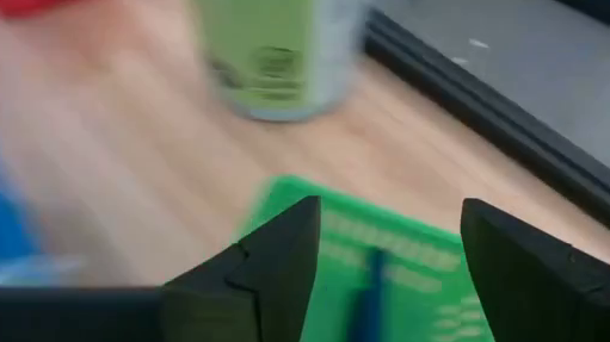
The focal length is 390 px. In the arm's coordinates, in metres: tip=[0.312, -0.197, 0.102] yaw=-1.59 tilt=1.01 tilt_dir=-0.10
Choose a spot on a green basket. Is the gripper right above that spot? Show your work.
Green basket: at (344, 248)
Spot straight below the gripper: (353, 312)
Gap right in the image ~ -0.008 m
Gap up in the image ~ 0.027 m
Image right, in the arm's axes = (cos(yaw), sin(yaw)) = (cos(-1.59), sin(-1.59)) = (-0.019, -1.000)
Image up, in the arm's axes = (-sin(yaw), cos(yaw)) = (1.000, -0.019)
Move = gap right * image right + gap up * image up = -0.008 * (-0.019, -1.000) + 0.027 * (1.000, -0.019) = (0.027, 0.007) m
Goal = tip + move = (0.312, -0.197) + (0.027, 0.007) = (0.339, -0.190) m
Length of the move = sqrt(0.027**2 + 0.007**2) = 0.028 m
Lined up (within 0.02 m)? 0.028 >= 0.02, so no
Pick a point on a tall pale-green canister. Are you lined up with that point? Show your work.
Tall pale-green canister: at (270, 11)
Spot straight below the gripper: (353, 312)
Gap right in the image ~ -0.054 m
Gap up in the image ~ 0.121 m
Image right, in the arm's axes = (cos(yaw), sin(yaw)) = (cos(-1.59), sin(-1.59)) = (-0.019, -1.000)
Image up, in the arm's axes = (-sin(yaw), cos(yaw)) = (1.000, -0.019)
Move = gap right * image right + gap up * image up = -0.054 * (-0.019, -1.000) + 0.121 * (1.000, -0.019) = (0.122, 0.052) m
Goal = tip + move = (0.312, -0.197) + (0.122, 0.052) = (0.434, -0.145) m
Length of the move = sqrt(0.122**2 + 0.052**2) = 0.133 m
Lined up (within 0.02 m)? 0.133 >= 0.02, so no
